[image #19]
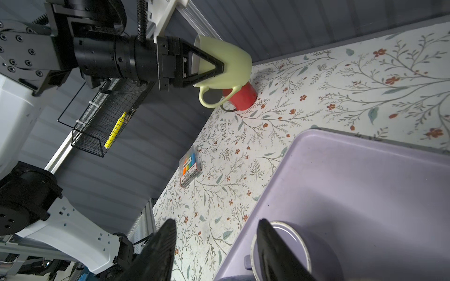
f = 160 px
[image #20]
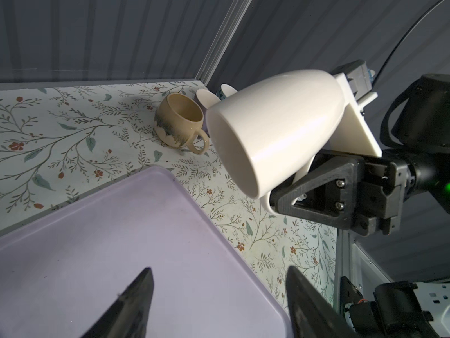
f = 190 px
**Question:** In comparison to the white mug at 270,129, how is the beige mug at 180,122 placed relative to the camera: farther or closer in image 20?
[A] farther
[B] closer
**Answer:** A

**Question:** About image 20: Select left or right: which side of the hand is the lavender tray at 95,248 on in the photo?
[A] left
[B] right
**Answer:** A

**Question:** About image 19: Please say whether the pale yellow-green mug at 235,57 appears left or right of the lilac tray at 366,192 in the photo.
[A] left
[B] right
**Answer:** A

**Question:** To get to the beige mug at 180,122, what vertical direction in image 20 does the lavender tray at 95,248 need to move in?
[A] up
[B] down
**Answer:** A

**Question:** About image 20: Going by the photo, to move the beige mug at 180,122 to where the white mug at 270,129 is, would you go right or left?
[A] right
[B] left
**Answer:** A

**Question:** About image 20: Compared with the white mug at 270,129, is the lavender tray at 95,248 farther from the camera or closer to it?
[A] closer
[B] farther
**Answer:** B

